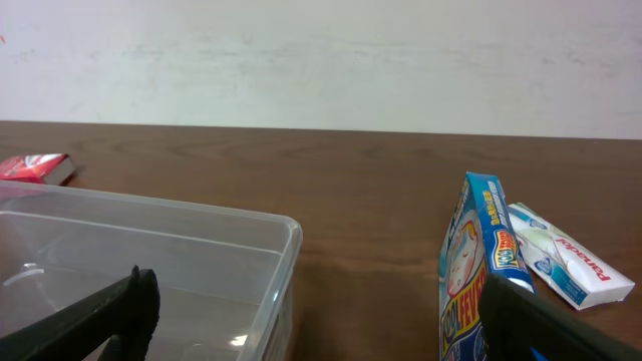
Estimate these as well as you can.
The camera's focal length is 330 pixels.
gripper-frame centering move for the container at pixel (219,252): Left 8.1 cm and down 9.2 cm.
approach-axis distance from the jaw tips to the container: 14.3 cm.
